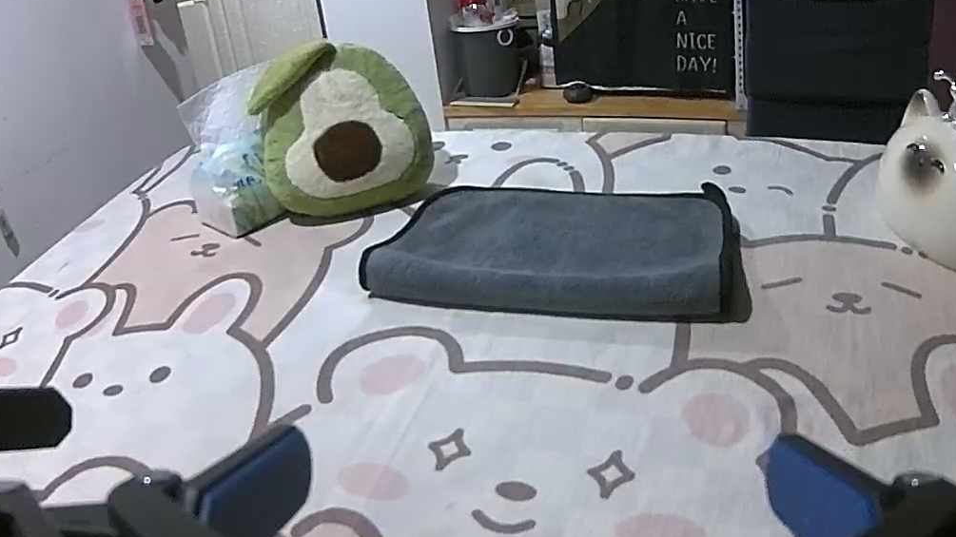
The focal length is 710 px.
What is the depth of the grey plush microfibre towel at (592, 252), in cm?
58.0
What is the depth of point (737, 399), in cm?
44.3
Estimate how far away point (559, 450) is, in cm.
42.4
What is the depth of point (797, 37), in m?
1.242
